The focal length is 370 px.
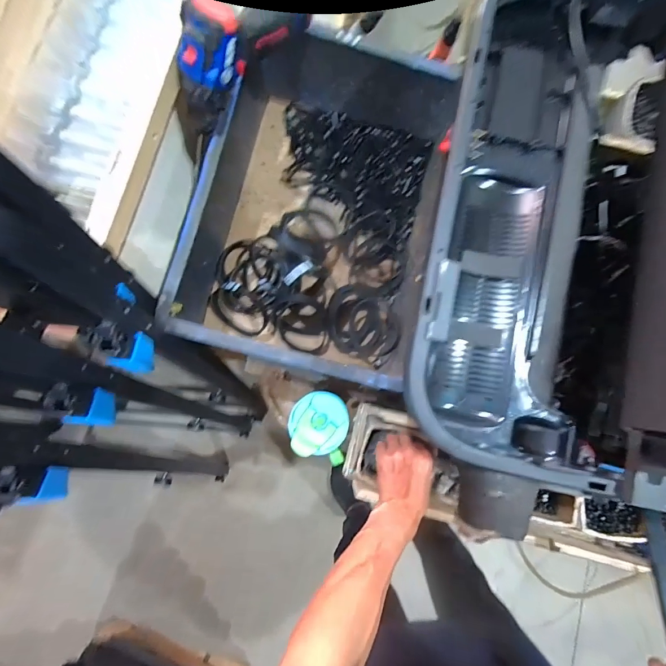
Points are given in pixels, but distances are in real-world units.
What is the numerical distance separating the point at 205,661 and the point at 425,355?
123.6cm

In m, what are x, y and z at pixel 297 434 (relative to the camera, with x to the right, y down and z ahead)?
(-0.057, 0.163, 0.596)

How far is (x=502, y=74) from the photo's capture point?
378 mm

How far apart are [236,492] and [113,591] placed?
1.413 feet

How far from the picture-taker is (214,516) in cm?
117.0

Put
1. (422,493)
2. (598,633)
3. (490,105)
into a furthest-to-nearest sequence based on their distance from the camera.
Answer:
(598,633)
(422,493)
(490,105)

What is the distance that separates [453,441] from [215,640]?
3.989ft

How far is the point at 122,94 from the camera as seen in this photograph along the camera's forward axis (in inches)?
40.66

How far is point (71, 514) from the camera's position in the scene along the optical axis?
1.15 m

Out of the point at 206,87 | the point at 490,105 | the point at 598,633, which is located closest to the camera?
the point at 490,105

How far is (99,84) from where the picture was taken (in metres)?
0.96

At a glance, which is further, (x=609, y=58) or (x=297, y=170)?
(x=297, y=170)

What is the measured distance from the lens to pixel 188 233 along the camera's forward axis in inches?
18.81

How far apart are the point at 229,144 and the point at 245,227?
148 millimetres

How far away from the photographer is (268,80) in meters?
0.65

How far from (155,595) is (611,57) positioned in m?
1.54

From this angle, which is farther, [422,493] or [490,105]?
[422,493]

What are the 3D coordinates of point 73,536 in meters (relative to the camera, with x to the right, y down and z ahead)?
(-0.825, 0.646, 1.174)

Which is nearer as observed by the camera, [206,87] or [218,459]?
[206,87]

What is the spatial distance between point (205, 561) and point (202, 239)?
1.07 m

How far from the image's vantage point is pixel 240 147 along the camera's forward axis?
1.946ft

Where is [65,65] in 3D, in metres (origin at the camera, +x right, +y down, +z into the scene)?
(-0.661, -0.663, 0.915)

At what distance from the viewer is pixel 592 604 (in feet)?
3.57
